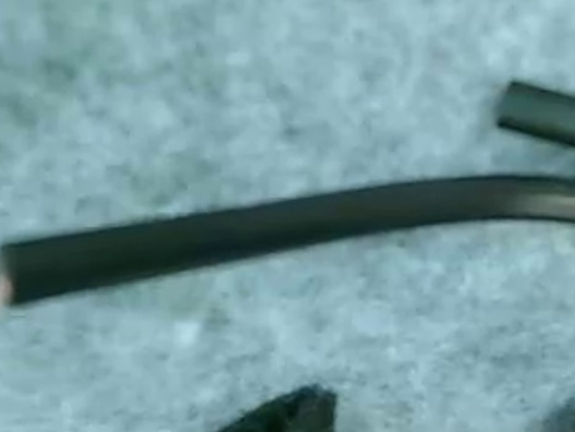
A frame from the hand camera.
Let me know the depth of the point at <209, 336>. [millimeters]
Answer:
~164 millimeters.
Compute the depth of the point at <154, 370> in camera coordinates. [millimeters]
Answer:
~170 millimeters.
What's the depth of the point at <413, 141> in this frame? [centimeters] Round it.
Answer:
~15 centimeters.
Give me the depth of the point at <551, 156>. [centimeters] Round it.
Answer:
~15 centimeters.
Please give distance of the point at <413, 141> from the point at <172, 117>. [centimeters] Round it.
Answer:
~4 centimeters.
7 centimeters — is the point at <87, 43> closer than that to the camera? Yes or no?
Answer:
No.
